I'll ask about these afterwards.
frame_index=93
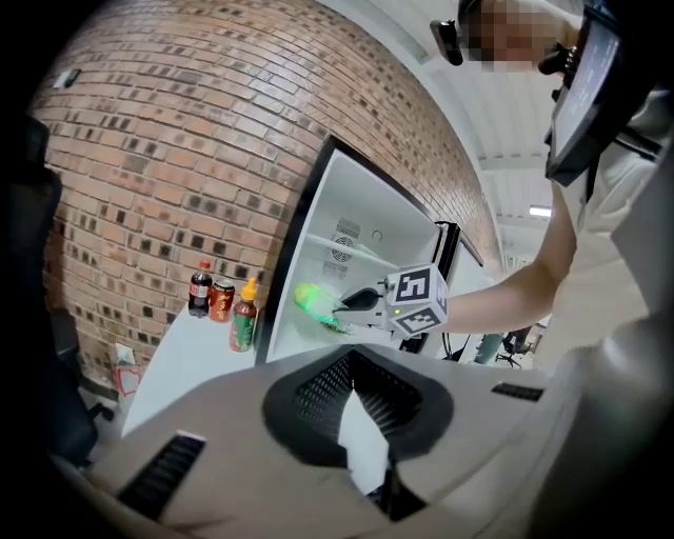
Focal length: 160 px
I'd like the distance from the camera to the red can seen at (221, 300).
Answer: Around 13.6 in.
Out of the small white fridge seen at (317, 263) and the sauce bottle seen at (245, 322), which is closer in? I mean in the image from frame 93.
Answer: The sauce bottle.
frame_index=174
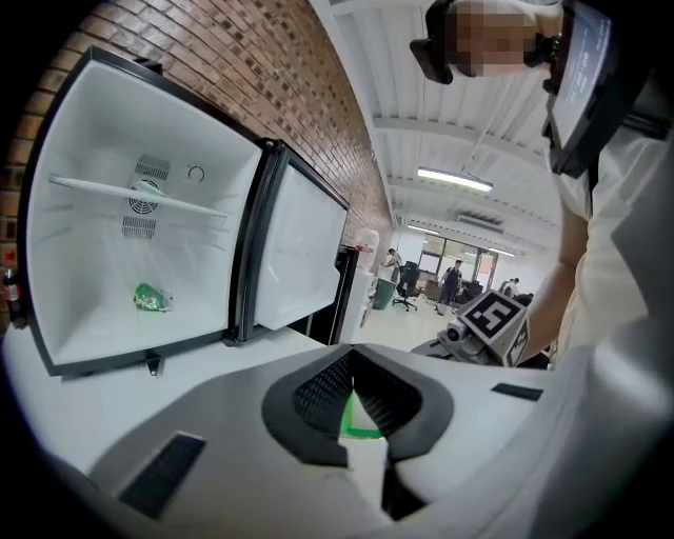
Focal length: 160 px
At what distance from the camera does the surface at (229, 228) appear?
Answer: Around 11.4 in.
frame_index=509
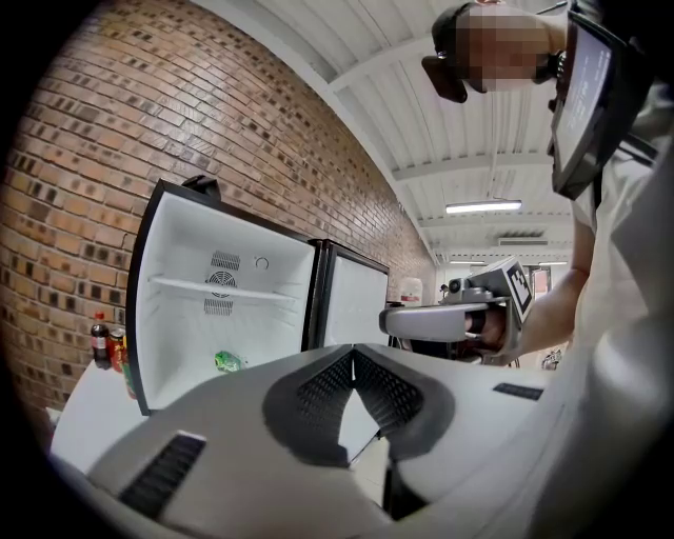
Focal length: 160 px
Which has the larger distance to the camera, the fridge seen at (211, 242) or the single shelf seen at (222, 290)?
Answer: The fridge.
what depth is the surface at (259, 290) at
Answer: Around 19.8 in.
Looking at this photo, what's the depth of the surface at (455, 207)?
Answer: Around 82.8 in.
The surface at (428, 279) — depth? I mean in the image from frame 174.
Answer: Around 151.4 in.
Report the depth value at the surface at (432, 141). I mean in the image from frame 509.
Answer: Around 57.8 in.
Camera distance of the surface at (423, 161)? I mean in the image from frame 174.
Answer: Around 90.1 in.
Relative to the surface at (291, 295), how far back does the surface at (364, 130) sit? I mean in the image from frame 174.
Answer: Around 39.8 in.
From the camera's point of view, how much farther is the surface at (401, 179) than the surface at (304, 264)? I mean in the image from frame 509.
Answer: Around 62.3 in.
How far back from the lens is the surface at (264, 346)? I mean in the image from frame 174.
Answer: Around 13.9 in.
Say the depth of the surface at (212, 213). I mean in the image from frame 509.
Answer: Around 9.9 in.
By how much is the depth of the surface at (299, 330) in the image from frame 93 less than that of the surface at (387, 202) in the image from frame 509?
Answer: 53.7 in.
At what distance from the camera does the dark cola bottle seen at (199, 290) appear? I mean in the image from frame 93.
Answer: Around 12.5 in.
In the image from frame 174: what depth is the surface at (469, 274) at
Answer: Around 142.4 in.
